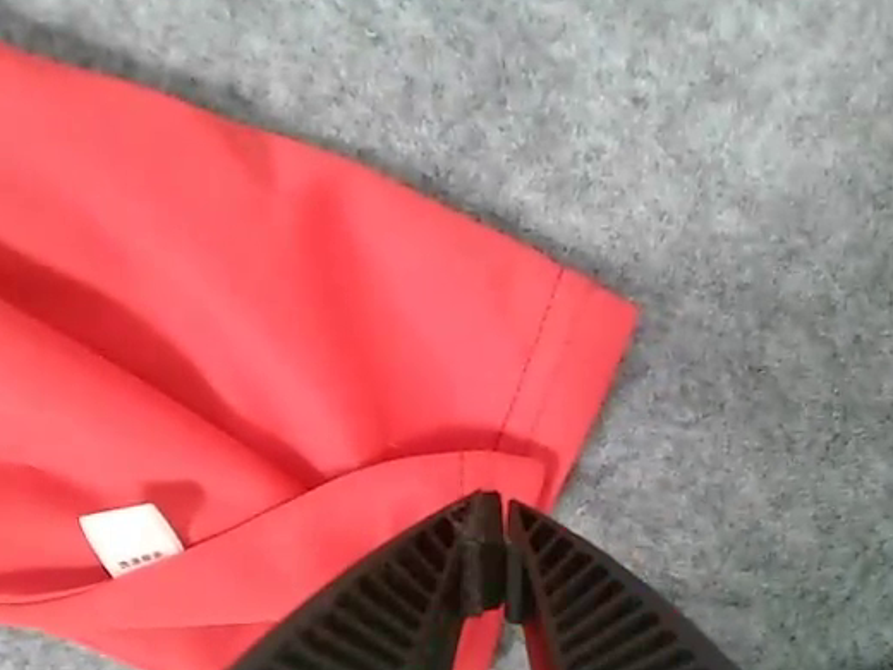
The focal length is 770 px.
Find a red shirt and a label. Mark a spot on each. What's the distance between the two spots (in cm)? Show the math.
Red shirt: at (248, 358), depth ≈ 15.5 cm
Label: at (131, 536), depth ≈ 16.1 cm
Difference in the image plane ≈ 4.5 cm
Depth difference = 16.1 - 15.5 = 0.6 cm
Straight-line distance = √(difference in the image plane² + depth difference²) = √(4.5² + 0.6²) = 4.5 cm
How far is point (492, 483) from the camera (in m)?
0.167
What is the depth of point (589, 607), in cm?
10.5
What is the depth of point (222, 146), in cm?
14.6
